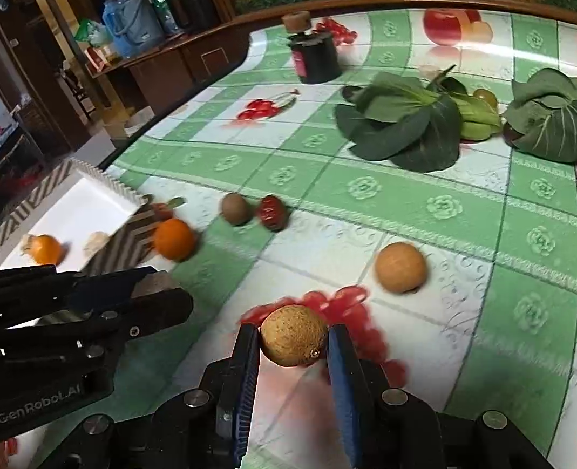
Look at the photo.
<question>Pick the nearer of the spot at 421,21 and the spot at 514,348. Use a full sentence.</question>
<answer>Checking the spot at 421,21 against the spot at 514,348, the one with less depth is the spot at 514,348.</answer>
<question>So how far away from us is the spot at 54,152 in this picture? Use a full sentence.</question>
<answer>Judging by eye, the spot at 54,152 is 124.6 inches from the camera.</answer>
<question>Less than 20 inches from the camera: is that where the spot at 81,260 is? True or false?</question>
<answer>True.</answer>
<question>Roughly how far is the spot at 421,21 from the spot at 54,152 in the actual scene? Use a full sentence.</question>
<answer>The straight-line distance between the spot at 421,21 and the spot at 54,152 is 163.0 inches.</answer>
<question>Okay, the spot at 501,349 versus the spot at 545,133: which one's closer to the camera? Use a full sentence.</question>
<answer>Looking at the spot at 501,349 and the spot at 545,133, what sits nearer the lens is the spot at 501,349.</answer>
<question>what depth is the spot at 442,249 at
Use a full sentence.</question>
<answer>In camera coordinates, the spot at 442,249 has a depth of 7.0 inches.</answer>
